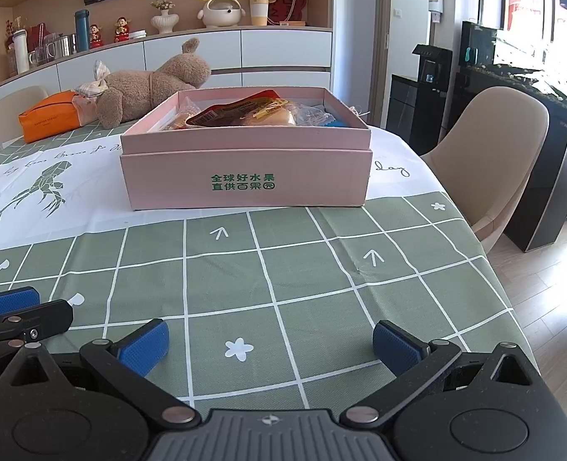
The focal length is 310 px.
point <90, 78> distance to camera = 41 inches
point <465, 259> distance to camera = 8 inches
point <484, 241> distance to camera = 28 inches
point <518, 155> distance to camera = 25 inches
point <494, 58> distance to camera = 61 inches
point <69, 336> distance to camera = 5 inches
